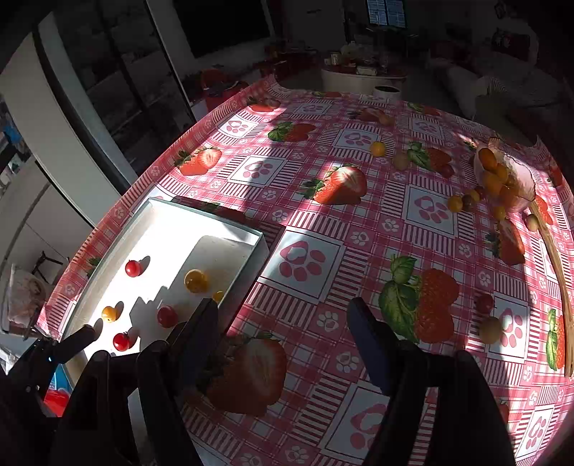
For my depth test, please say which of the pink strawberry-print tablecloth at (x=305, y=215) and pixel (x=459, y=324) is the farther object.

the pink strawberry-print tablecloth at (x=305, y=215)

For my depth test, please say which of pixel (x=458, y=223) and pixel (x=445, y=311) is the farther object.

pixel (x=458, y=223)

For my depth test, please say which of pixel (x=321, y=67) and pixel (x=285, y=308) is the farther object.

pixel (x=321, y=67)

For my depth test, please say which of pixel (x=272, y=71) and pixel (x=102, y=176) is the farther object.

pixel (x=272, y=71)

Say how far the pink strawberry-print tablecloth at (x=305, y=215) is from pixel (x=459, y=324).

205 millimetres

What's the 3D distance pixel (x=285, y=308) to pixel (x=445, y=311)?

155 millimetres

